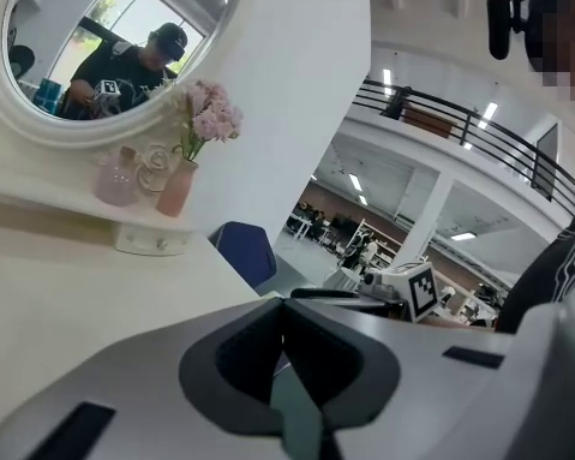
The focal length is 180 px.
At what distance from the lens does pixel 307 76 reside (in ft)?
1.83

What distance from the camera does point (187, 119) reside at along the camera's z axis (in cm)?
27.2

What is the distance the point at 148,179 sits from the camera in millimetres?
343

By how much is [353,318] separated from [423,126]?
11.418 feet

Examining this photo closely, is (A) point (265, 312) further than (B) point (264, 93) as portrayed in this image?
No

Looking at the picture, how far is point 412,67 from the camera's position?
9.228ft

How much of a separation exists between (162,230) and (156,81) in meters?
0.33

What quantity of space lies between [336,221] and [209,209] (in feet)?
14.49

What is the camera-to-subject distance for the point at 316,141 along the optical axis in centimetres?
85.8

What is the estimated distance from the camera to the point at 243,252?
76.1 cm

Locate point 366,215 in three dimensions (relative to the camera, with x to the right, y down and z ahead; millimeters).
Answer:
(2096, -357, 4605)

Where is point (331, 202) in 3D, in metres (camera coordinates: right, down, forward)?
(1.215, -0.742, 4.842)

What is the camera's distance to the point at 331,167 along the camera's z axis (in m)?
4.12

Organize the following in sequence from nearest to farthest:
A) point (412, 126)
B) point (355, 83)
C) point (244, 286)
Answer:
point (244, 286)
point (355, 83)
point (412, 126)

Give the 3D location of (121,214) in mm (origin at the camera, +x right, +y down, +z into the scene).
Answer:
(-303, -22, 258)

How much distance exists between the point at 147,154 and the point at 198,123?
0.19 m

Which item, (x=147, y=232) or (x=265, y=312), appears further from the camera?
(x=147, y=232)

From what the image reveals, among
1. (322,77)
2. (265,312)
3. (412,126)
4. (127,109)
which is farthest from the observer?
(412,126)

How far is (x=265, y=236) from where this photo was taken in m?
0.92

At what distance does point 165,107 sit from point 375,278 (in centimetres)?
50.7

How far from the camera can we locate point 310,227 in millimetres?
4947

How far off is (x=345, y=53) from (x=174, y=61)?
80.5cm

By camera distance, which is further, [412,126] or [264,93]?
[412,126]
